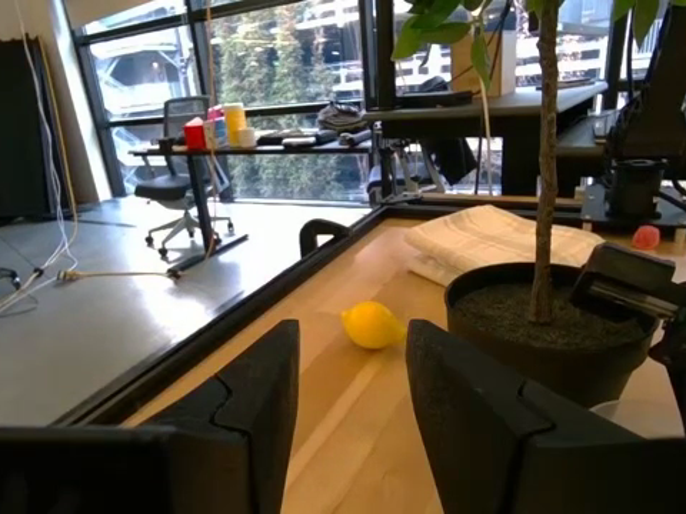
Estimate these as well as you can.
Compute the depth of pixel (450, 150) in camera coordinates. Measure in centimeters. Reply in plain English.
From the lens, pixel (450, 150) is about 296.9 centimeters away.
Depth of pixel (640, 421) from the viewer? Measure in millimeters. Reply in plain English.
Seen from the camera, pixel (640, 421) lies at a depth of 327 millimeters.
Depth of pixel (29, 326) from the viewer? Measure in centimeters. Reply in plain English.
In this image, the depth of pixel (29, 326) is roughly 228.9 centimeters.
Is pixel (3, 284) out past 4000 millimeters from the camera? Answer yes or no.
No.
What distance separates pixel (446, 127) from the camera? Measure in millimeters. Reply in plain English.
Pixel (446, 127) lies at roughly 1168 millimeters from the camera.
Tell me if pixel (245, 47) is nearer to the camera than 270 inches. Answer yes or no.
Yes.
